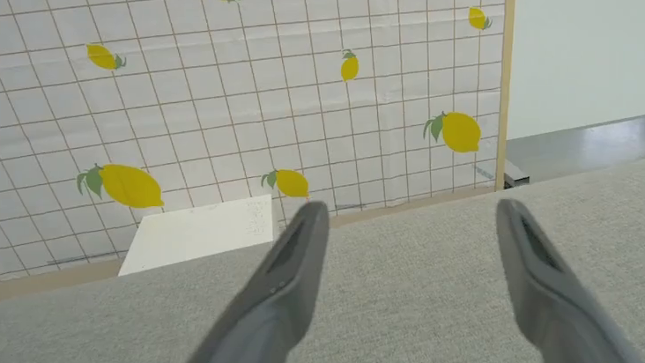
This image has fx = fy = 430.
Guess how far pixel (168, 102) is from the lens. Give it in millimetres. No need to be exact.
708 millimeters
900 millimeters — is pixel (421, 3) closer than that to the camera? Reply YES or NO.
YES
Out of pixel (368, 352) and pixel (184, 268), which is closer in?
pixel (368, 352)
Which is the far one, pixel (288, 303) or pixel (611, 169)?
pixel (611, 169)
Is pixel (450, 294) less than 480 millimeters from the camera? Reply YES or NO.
YES
